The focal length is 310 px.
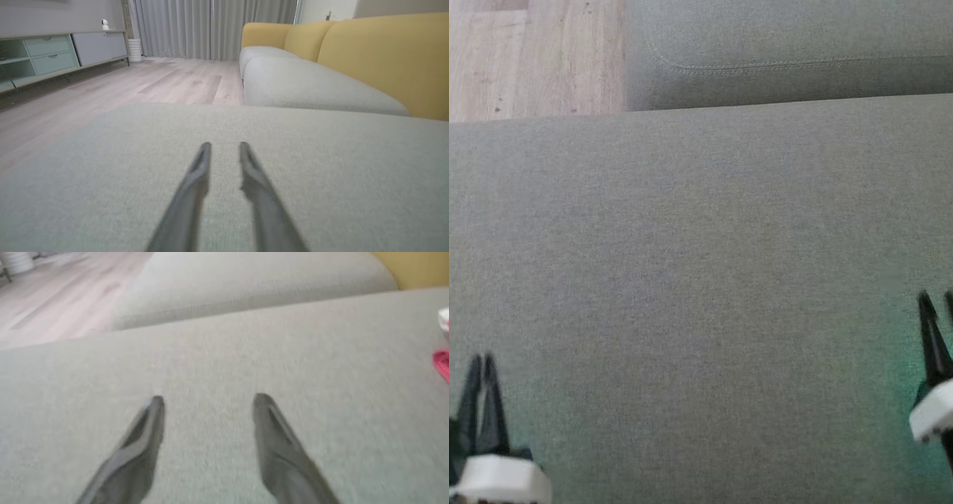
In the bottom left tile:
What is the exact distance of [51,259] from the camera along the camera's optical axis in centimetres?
322.6

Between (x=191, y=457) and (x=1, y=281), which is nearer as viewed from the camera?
(x=191, y=457)

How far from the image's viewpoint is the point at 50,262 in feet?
10.17

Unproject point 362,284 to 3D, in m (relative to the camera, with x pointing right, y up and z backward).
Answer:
(0.236, 0.162, -0.546)

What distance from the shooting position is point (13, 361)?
373 mm

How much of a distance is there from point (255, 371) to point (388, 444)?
0.379ft

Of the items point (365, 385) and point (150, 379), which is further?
point (150, 379)

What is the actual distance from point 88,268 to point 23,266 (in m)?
0.86

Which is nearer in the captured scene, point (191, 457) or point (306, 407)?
point (191, 457)

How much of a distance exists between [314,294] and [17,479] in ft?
1.65

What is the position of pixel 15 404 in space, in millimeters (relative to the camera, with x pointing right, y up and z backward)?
(-198, -26, -279)

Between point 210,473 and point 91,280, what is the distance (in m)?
2.36

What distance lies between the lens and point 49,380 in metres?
0.31

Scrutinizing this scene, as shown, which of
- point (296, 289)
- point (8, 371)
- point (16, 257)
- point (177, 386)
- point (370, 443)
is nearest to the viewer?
point (370, 443)

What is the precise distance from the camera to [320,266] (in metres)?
0.57

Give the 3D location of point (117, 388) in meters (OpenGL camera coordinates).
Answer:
(-0.096, -0.010, -0.272)

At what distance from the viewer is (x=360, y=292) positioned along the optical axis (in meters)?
0.55

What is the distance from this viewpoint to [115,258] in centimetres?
272.0

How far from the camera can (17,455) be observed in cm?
22.1

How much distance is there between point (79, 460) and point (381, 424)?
0.20 metres

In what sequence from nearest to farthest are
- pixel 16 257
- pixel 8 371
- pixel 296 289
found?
pixel 8 371
pixel 296 289
pixel 16 257

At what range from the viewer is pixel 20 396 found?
11.36 inches
